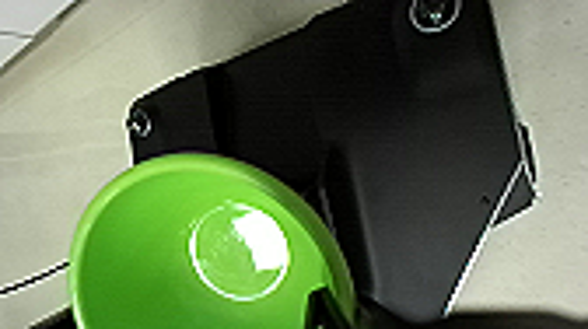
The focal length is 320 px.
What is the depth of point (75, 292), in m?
0.137
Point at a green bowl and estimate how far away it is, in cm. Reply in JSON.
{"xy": [204, 250], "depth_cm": 17.3}
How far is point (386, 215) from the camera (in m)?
0.403
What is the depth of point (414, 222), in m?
0.392
